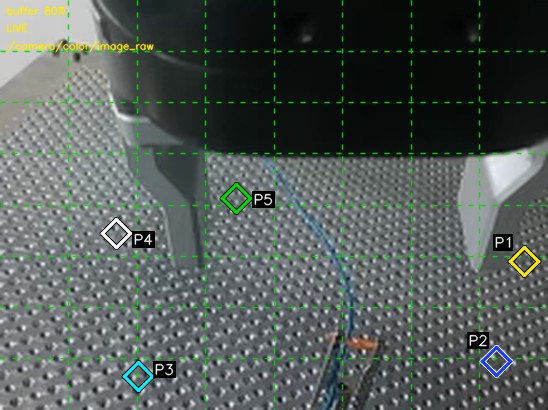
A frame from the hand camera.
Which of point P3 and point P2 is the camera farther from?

point P2

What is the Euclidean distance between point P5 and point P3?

28.5 cm

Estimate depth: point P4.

74.7 cm

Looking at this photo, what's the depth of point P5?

84.1 cm

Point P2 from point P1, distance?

18.4 cm

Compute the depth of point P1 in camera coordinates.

84.7 cm

